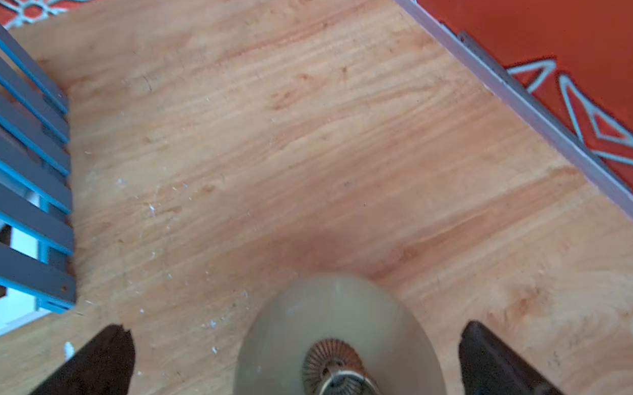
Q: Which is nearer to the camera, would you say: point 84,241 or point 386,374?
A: point 386,374
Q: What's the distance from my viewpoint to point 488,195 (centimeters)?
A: approx. 26.9 centimetres
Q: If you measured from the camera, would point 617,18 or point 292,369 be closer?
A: point 292,369
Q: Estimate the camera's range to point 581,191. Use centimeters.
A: approx. 26.9 centimetres
